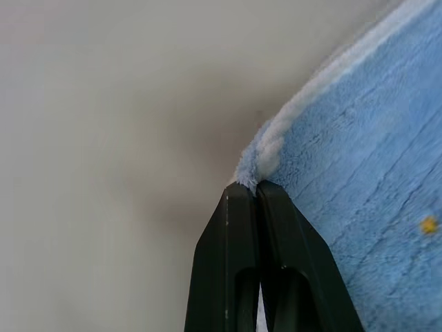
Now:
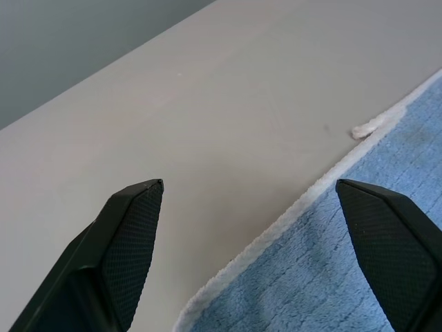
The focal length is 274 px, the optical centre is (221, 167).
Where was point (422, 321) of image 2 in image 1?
on the gripper
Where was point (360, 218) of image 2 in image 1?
on the gripper
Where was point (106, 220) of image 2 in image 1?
on the gripper
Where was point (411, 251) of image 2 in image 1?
on the gripper
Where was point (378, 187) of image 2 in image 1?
on the gripper
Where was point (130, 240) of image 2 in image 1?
on the gripper
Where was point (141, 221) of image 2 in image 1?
on the gripper
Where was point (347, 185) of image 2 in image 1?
on the gripper
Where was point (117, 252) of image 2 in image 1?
on the gripper
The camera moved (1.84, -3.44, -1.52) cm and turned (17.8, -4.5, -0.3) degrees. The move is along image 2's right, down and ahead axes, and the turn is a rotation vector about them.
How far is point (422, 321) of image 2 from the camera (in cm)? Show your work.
In image 1: it moves with the camera, so can't triangulate
Depth by eye ≈ 6.1 cm
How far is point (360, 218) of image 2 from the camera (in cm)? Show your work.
In image 1: it moves with the camera, so can't triangulate
Depth by eye ≈ 8.7 cm
